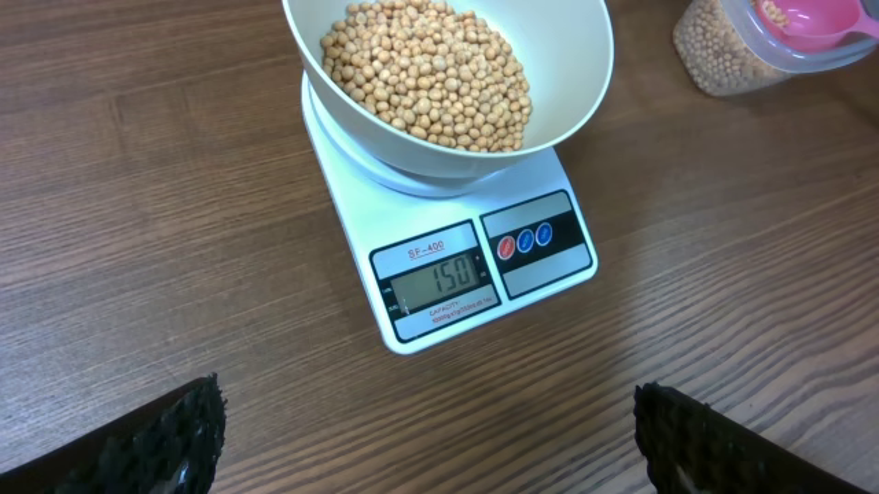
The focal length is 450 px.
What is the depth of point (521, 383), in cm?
27.7
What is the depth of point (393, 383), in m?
0.258
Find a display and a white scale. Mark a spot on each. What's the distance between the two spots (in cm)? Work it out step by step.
Display: pixel (447, 276), depth ~ 26.3 cm
White scale: pixel (471, 247), depth ~ 27.1 cm
Difference in the image plane ~ 2.3 cm
Depth difference = 27.1 - 26.3 = 0.8 cm
Total distance = sqrt(difference in the image plane**2 + depth difference**2) = sqrt(2.3**2 + 0.8**2) = 2.4 cm
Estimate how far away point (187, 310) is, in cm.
24.0
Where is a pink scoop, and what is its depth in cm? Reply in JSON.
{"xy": [813, 34], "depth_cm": 34.6}
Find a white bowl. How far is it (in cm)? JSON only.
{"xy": [556, 33], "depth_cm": 26.3}
